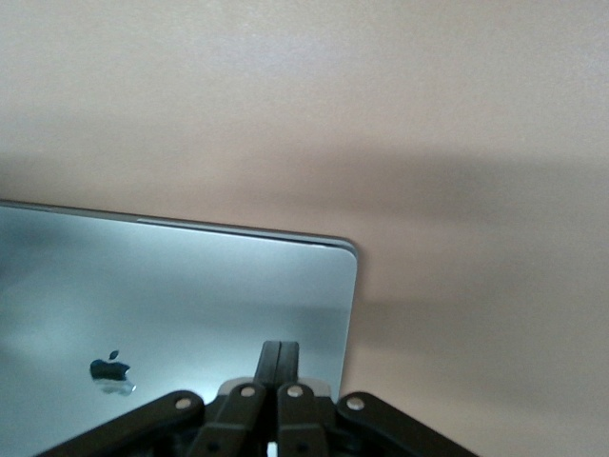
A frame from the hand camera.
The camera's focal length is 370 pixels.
<question>What depth does the camera see the lid at (190, 286) at (cm)?</question>
<answer>Around 21.7cm</answer>
<question>Work out how far point (73, 348) is from the camera's viewpoint. In cm, please.</question>
<answer>Around 24.2cm</answer>
<question>Range to point (79, 223) (cm)?</question>
<answer>Around 21.2cm</answer>
